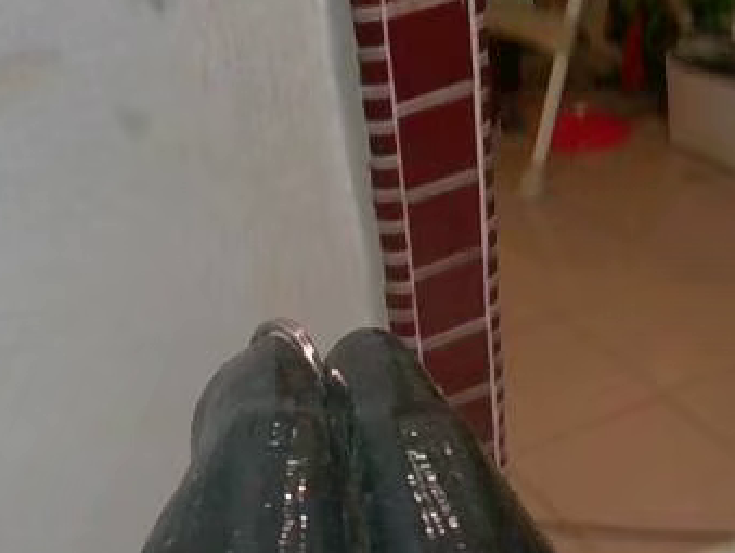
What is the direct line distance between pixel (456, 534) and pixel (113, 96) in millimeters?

406

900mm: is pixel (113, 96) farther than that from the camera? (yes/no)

No.

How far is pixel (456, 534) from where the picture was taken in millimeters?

65

